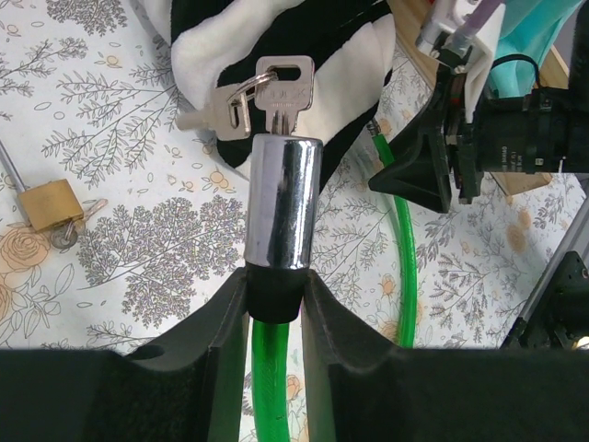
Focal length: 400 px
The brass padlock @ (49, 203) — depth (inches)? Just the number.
9.5
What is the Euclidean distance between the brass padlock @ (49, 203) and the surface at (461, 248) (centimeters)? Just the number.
40.9
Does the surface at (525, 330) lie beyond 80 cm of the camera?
No.
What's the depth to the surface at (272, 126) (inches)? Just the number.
5.2
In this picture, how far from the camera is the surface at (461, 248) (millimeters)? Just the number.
458
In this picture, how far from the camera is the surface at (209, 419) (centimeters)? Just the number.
6.6
